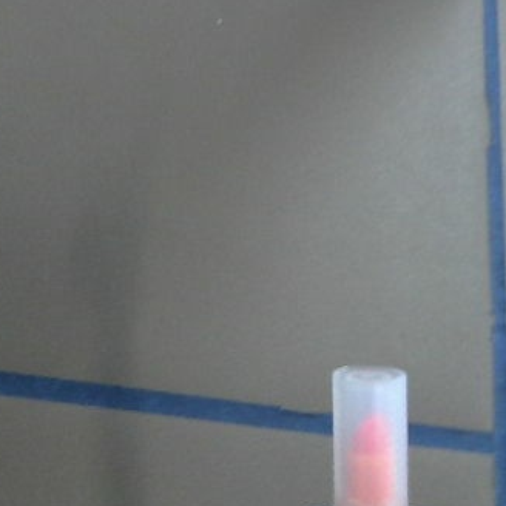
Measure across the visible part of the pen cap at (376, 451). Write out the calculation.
True span ~ 1.5 cm
Edges: (333, 452), (405, 451)
Apparent span = sqrt((405 - 333)**2 + (452 - 451)**2) = 72 px
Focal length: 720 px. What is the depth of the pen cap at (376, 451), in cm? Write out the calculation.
Distance from the camera = focal length * true span / apparent span = 720 * 1.5 / 72 = 15.0 cm
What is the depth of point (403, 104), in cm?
37.9
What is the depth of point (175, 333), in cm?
31.3
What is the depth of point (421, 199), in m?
0.358
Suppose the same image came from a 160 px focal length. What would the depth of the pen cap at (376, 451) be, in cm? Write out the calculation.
Distance from the camera = focal length * true span / apparent span = 160 * 1.5 / 72 = 3.3 cm
